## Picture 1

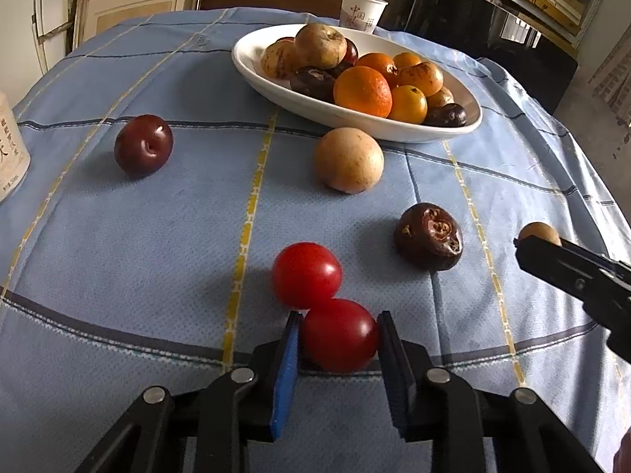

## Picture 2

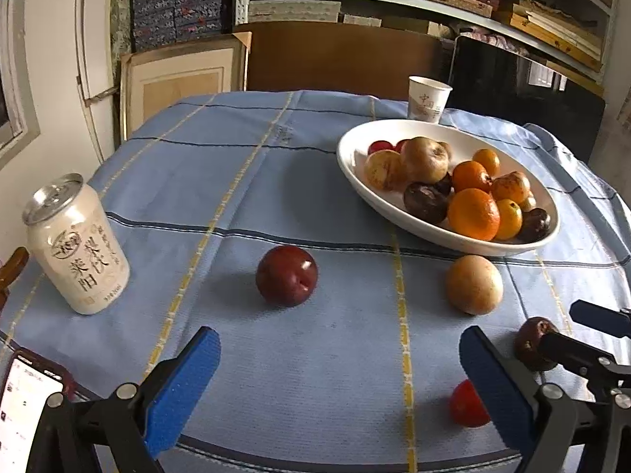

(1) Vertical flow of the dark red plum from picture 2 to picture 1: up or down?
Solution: up
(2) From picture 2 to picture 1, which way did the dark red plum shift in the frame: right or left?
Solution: left
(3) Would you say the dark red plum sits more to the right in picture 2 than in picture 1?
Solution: yes
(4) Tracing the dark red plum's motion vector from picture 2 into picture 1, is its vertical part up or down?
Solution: up
